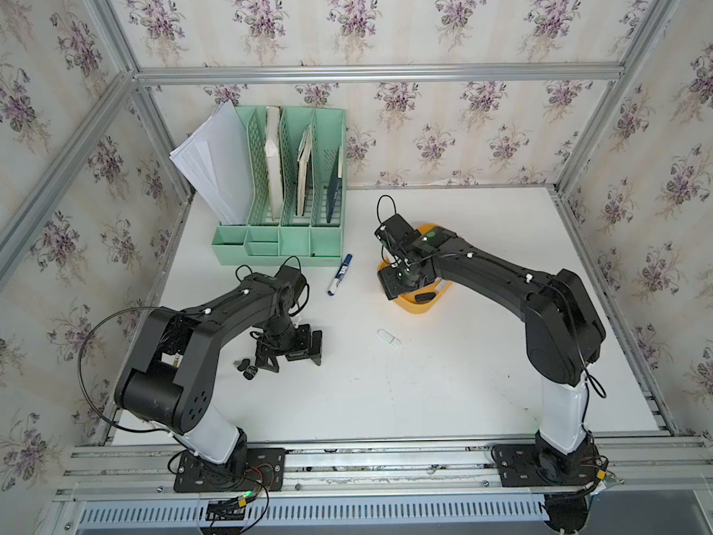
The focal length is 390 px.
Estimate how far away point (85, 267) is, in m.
0.825
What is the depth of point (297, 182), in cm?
104.9
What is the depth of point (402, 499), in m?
0.724
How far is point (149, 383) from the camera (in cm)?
45.8
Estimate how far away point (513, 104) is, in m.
1.069
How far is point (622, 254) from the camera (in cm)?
102.8
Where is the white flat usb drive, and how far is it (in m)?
(432, 338), 0.923 m
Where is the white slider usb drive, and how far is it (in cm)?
(358, 380), 85.9 cm
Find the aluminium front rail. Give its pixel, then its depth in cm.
(670, 464), 76.9 cm
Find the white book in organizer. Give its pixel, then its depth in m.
(274, 144), 0.945 m
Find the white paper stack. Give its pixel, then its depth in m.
(216, 158), 0.971 m
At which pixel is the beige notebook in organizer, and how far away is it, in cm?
(305, 146), 103.0 cm
